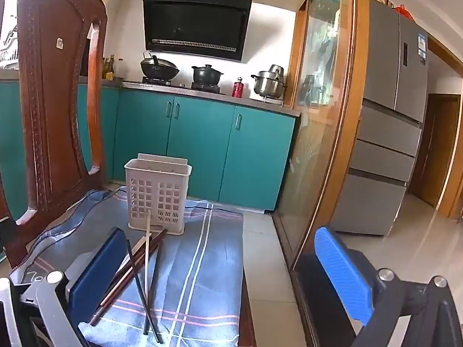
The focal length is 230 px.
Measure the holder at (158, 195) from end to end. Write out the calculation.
Real size ≈ 16.2 cm
Opposite edges: (151, 224), (159, 156)
Size in the image = √((159 − 151)² + (224 − 156)²) = 68 px
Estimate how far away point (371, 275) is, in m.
0.065
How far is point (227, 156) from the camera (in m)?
1.562
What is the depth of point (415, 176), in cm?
248.8
